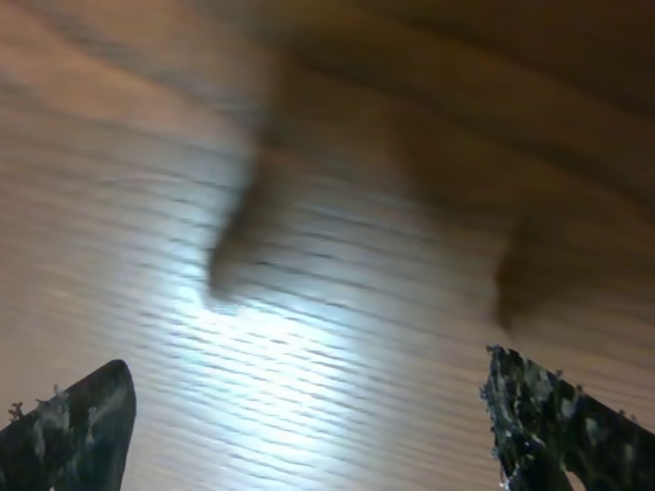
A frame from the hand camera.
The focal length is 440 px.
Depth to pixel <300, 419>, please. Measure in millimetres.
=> Estimated at 128 millimetres.
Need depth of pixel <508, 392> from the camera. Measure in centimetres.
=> Roughly 9.6 centimetres from the viewpoint.
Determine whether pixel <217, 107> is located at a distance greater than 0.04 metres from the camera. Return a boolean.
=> true
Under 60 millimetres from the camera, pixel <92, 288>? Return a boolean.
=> false
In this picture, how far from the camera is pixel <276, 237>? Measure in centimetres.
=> The depth is 10.9 centimetres.
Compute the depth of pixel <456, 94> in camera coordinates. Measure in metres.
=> Roughly 0.094 metres from the viewpoint.
